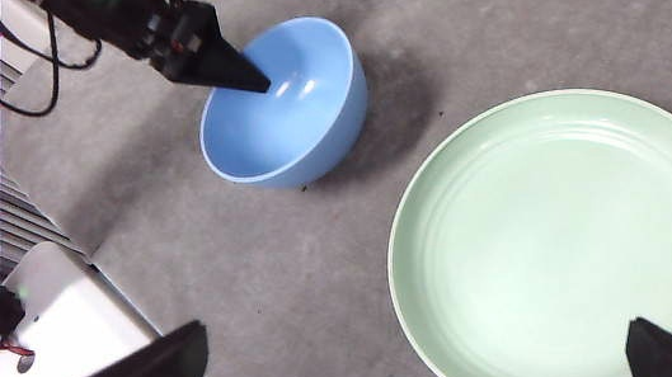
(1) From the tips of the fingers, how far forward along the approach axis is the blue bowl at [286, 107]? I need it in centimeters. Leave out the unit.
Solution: 35.4
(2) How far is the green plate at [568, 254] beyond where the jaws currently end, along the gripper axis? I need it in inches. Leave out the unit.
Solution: 7.8
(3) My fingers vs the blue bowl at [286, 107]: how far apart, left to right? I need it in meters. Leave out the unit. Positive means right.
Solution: -0.105
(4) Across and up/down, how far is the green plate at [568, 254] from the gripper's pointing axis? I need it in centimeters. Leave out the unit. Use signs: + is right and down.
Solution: (8.8, 7.9)
